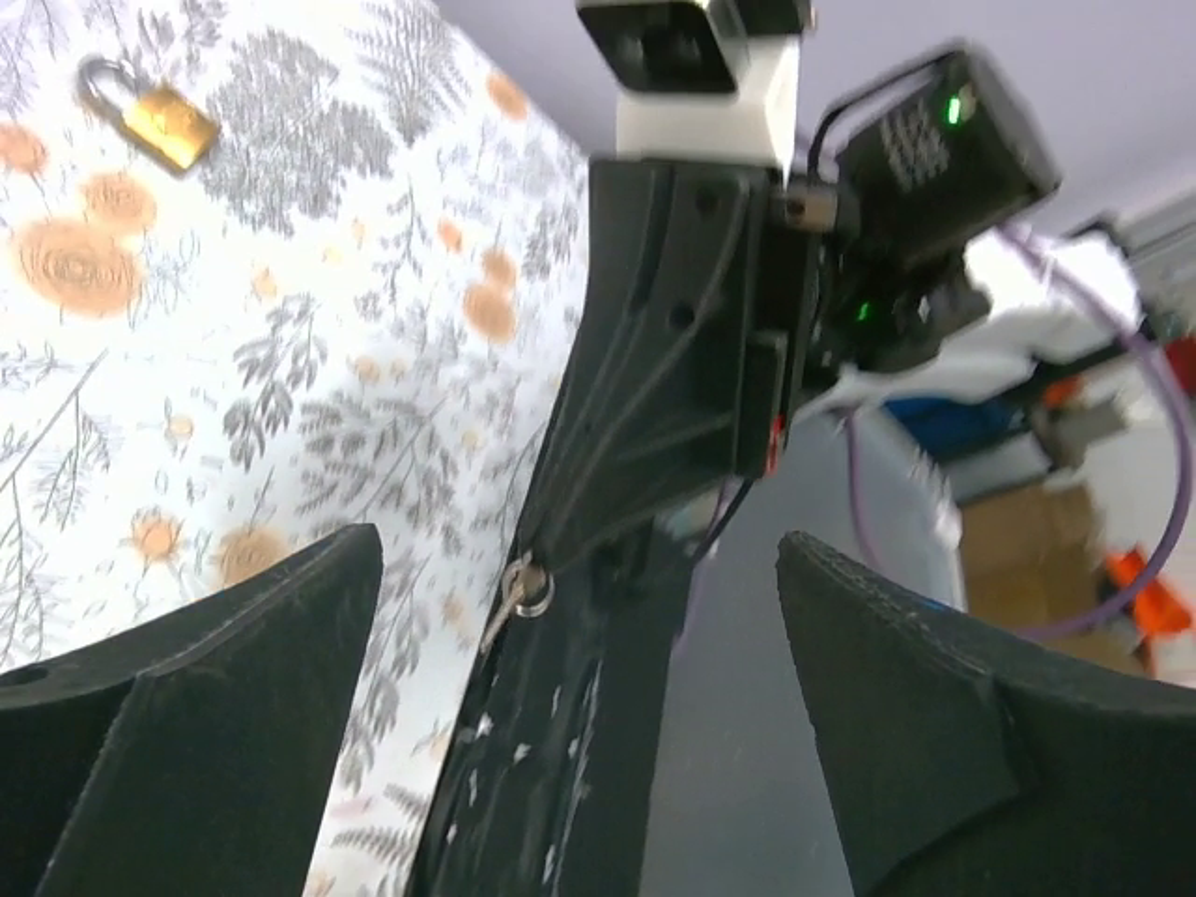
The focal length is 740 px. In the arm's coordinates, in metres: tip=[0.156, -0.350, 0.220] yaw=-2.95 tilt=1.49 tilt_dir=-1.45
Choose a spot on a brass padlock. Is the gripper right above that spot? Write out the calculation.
Brass padlock: at (156, 116)
Where the gripper would land: (223, 717)
Error right in the image ~ -0.107 m
Error up in the image ~ 0.248 m
Image right, in the arm's axes = (cos(yaw), sin(yaw)) = (cos(-2.95), sin(-2.95)) = (-0.982, -0.190)
Image up, in the arm's axes = (-sin(yaw), cos(yaw)) = (0.190, -0.982)
Move = error right * image right + error up * image up = -0.107 * (-0.982, -0.190) + 0.248 * (0.190, -0.982) = (0.152, -0.223) m
Goal = tip + move = (0.156, -0.350) + (0.152, -0.223) = (0.308, -0.573) m
Length of the move = sqrt(0.152**2 + (-0.223)**2) = 0.270 m
Lined up (within 0.02 m)? 0.270 >= 0.02, so no
